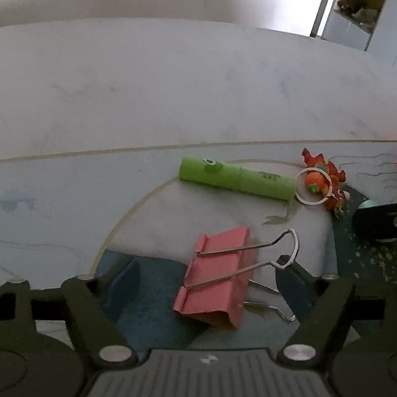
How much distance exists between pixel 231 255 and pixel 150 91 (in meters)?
0.181

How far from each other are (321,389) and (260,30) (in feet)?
1.596

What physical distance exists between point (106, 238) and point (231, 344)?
0.293 feet

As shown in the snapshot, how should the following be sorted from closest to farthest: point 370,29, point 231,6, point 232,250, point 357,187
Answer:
1. point 232,250
2. point 357,187
3. point 231,6
4. point 370,29

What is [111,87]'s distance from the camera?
0.272m

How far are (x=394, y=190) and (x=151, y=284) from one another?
21.8cm

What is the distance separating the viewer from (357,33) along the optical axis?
6.796ft

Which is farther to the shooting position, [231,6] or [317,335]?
[231,6]

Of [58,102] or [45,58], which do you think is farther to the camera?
[45,58]

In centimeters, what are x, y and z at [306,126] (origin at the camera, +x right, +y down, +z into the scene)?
(10.0, -6.7, 27.7)

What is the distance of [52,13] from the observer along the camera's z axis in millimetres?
815

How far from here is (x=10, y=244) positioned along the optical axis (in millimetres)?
161

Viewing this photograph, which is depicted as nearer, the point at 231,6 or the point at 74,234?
the point at 74,234

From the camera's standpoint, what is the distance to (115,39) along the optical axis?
13.38 inches

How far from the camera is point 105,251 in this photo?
169mm

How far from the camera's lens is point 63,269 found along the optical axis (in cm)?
15.8

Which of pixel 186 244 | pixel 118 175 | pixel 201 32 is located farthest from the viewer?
pixel 201 32

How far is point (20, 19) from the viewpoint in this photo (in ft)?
2.593

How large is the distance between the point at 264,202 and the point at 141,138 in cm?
10.2

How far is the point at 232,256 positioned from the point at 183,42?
0.981 feet

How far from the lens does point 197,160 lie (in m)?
0.206

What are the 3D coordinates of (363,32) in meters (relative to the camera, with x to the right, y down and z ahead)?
(1.295, -1.313, 2.012)

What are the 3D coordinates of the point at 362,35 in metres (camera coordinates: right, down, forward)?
(1.292, -1.296, 2.035)
